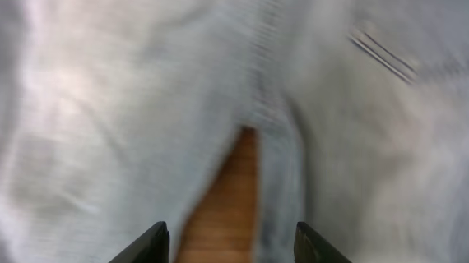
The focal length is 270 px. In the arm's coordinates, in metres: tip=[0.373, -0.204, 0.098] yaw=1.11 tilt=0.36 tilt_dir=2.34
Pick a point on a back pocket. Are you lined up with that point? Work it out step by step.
Back pocket: pixel (426, 32)
Where the gripper would land: (214, 169)
Gap right in the picture ≈ 0.166 m
Gap up in the picture ≈ 0.108 m
Picture right, in the arm's axes = (cos(yaw), sin(yaw)) = (cos(1.11), sin(1.11)) = (0.445, 0.896)
Picture up, in the arm's axes = (-sin(yaw), cos(yaw)) = (-0.896, 0.445)
Move = gap right · picture right + gap up · picture up = 0.166 · (0.445, 0.896) + 0.108 · (-0.896, 0.445) = (-0.023, 0.197) m
New position = tip + move = (0.373, -0.204) + (-0.023, 0.197) = (0.350, -0.007) m
Length of the move = √((-0.023)² + 0.197²) = 0.198 m
Lined up (within 0.02 m)? 0.198 ≥ 0.02, so no
